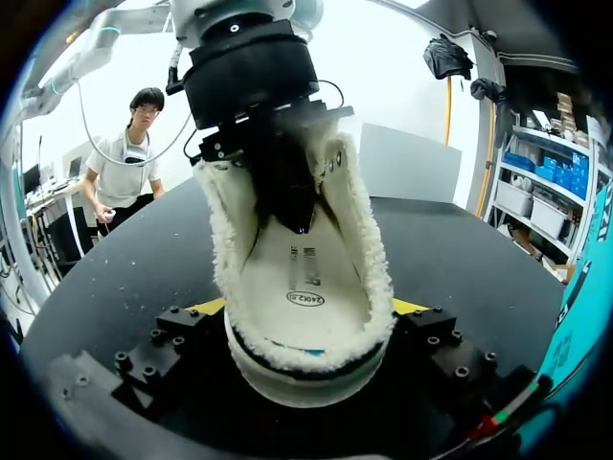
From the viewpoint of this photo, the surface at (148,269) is 13.1 centimeters away.
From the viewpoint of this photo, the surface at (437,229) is 25.9 centimeters away.
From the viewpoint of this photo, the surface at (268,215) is 17.3 centimeters away.
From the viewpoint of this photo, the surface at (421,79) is 116.5 centimeters away.
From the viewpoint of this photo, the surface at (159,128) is 110.2 centimeters away.
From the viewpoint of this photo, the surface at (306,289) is 10.7 centimeters away.
